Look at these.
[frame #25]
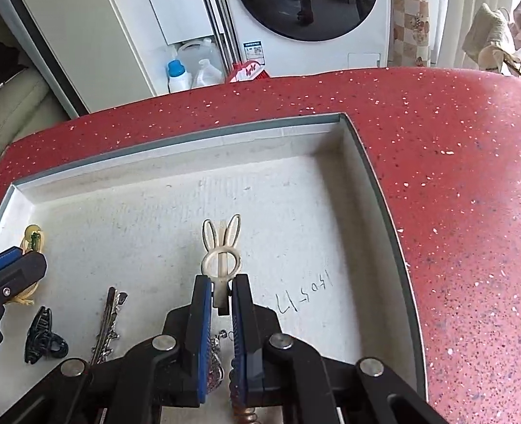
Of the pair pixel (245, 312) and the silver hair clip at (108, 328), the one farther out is the silver hair clip at (108, 328).
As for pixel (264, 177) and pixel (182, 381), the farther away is pixel (264, 177).
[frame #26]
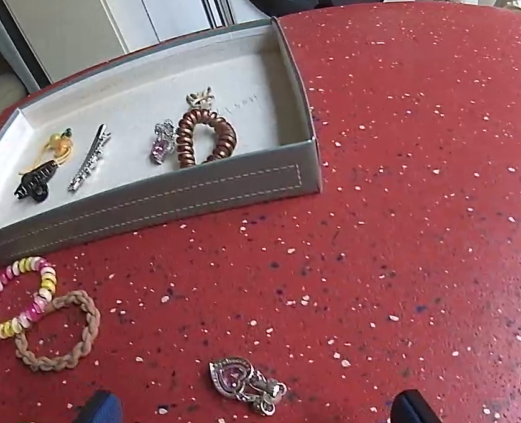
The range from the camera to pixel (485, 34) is 328 mm.
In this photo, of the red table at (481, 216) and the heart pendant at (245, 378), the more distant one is the red table.
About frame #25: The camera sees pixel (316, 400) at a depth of 54 mm.
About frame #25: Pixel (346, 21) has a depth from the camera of 883 mm.
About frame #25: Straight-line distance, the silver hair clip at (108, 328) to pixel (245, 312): 107 mm.
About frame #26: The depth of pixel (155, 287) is 191 mm.
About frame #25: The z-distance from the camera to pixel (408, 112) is 229 mm.
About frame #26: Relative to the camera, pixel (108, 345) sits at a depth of 172 mm.
